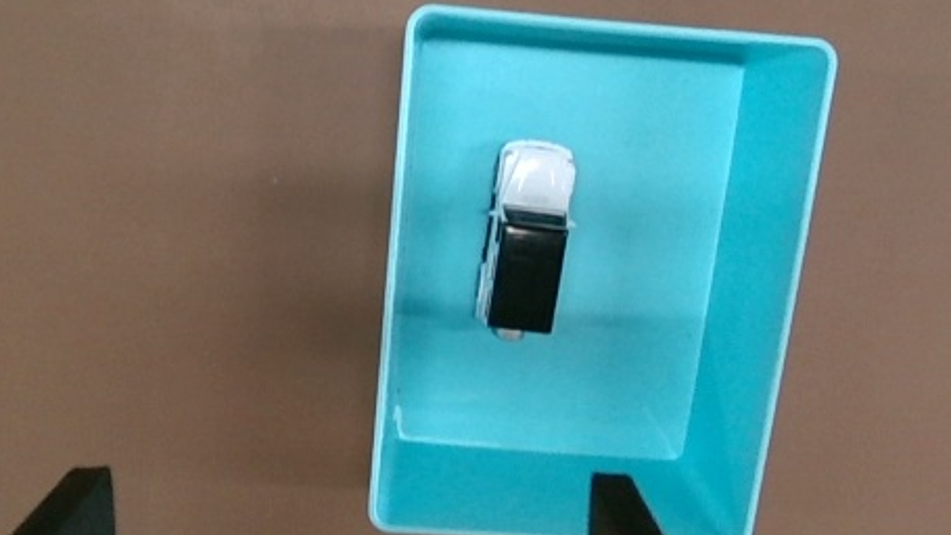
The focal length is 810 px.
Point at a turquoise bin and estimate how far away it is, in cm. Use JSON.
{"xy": [692, 128], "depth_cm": 55.3}
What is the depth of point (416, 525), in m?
0.50
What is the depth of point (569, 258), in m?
0.57
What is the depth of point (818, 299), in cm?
57.6
